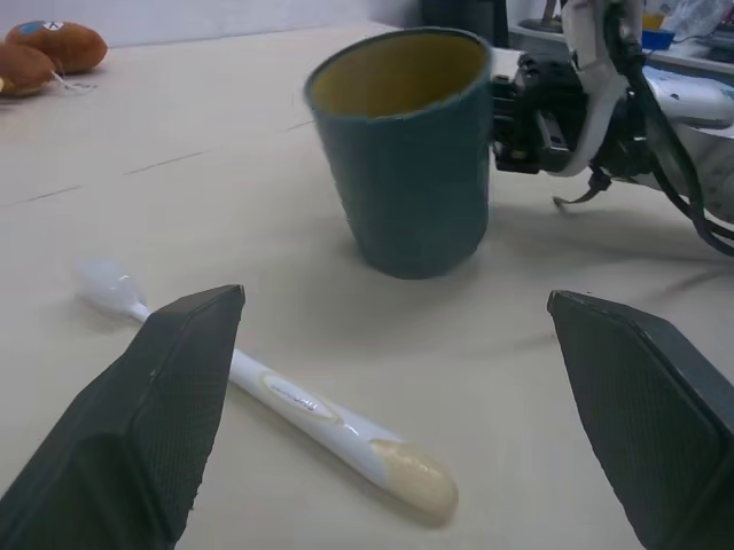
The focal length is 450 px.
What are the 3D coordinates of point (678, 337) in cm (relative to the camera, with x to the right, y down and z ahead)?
(5.0, 1.0, 7.1)

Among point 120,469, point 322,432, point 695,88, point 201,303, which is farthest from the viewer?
point 695,88

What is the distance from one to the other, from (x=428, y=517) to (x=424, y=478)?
0.52 inches

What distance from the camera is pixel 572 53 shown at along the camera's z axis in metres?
0.222

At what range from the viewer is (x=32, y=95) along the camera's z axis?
524mm

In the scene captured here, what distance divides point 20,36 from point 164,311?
0.613 metres

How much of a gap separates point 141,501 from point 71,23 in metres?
0.668

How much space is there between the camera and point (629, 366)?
0.073 metres

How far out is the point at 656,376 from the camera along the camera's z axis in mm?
66

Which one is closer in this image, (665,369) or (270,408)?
(665,369)

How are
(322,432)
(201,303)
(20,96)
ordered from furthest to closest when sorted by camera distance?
(20,96) → (322,432) → (201,303)

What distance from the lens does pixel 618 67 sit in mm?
209

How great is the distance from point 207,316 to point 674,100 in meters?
0.283

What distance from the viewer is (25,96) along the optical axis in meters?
0.519

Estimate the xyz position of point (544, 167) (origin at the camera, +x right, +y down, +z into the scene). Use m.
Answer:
(0.098, -0.060, 0.250)

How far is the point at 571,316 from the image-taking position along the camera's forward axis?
9.3cm

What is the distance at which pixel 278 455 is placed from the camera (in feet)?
0.595

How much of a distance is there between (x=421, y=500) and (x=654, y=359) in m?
0.122

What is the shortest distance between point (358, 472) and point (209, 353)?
0.389ft

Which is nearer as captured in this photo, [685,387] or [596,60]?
[685,387]

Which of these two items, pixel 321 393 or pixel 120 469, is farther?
pixel 321 393

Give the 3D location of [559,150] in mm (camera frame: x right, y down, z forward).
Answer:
(101, -66, 237)

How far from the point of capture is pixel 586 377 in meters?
0.086
